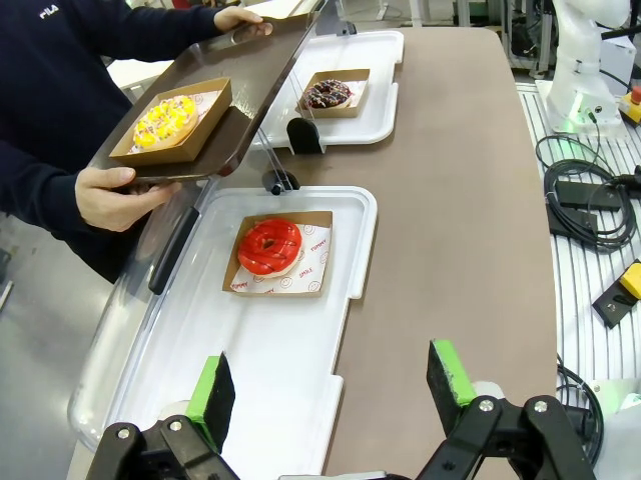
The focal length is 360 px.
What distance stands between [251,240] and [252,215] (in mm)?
72

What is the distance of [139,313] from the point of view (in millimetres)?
306

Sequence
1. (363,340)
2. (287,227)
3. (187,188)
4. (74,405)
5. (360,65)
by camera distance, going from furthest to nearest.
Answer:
(360,65)
(287,227)
(363,340)
(187,188)
(74,405)

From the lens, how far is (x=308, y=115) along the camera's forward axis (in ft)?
2.23

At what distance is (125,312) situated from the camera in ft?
1.04

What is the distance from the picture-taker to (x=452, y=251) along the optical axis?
0.47m

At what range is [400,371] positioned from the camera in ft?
1.31

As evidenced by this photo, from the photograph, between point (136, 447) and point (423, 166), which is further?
point (423, 166)

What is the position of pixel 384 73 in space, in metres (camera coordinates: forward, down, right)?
(0.732, -0.379, 0.141)

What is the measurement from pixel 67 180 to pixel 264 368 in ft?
1.11

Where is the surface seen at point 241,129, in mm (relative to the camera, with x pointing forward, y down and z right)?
(361, -121, -82)

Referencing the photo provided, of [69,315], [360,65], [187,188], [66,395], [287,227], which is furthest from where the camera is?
[69,315]

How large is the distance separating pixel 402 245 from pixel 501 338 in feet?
0.60

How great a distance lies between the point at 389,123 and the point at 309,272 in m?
0.30

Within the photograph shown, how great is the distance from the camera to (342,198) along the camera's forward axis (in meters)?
0.54

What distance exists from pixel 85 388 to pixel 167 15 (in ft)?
2.10

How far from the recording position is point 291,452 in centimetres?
36.4

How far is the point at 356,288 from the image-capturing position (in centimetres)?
44.2

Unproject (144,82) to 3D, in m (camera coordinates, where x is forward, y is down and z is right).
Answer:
(1.224, -0.646, -0.695)

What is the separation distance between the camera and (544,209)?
18.29 inches

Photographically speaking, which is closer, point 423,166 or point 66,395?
point 423,166

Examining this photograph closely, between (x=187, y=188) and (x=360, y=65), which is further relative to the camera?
(x=360, y=65)

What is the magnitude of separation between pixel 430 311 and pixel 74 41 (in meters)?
0.73
